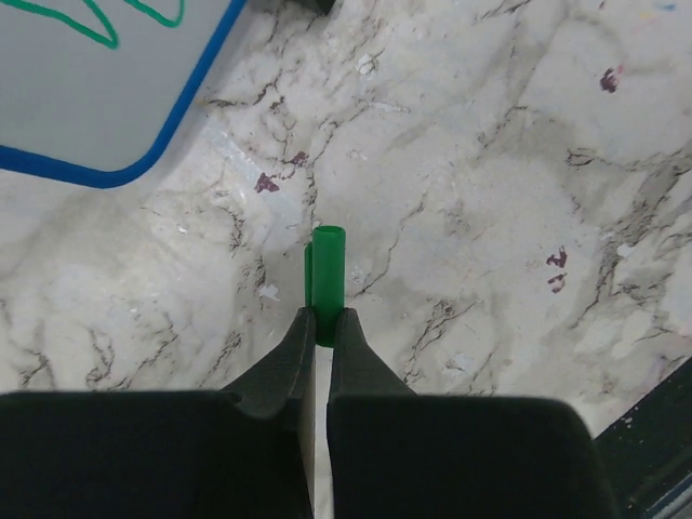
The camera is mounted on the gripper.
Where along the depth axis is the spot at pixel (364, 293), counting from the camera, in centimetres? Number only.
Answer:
18.8
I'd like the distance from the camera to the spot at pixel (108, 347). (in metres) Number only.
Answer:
0.181
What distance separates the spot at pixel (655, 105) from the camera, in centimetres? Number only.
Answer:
18.5
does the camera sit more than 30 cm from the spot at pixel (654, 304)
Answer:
no
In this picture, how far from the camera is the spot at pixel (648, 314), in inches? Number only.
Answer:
8.2
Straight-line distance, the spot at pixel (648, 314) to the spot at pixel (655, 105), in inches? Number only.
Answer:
3.9
